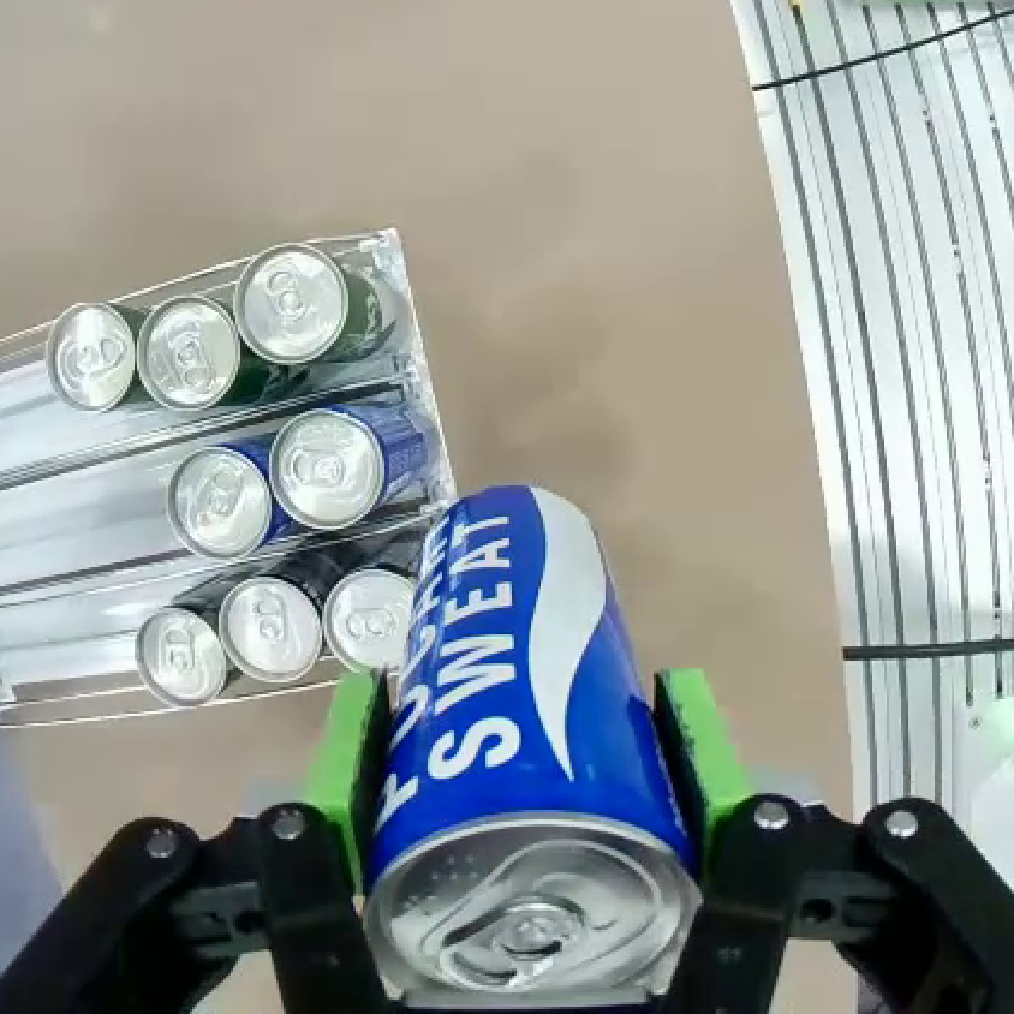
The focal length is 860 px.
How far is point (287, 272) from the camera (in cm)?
35.9
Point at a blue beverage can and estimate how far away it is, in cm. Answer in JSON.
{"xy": [532, 856], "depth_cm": 10.3}
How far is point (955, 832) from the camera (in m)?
0.10
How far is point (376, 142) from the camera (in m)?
0.49
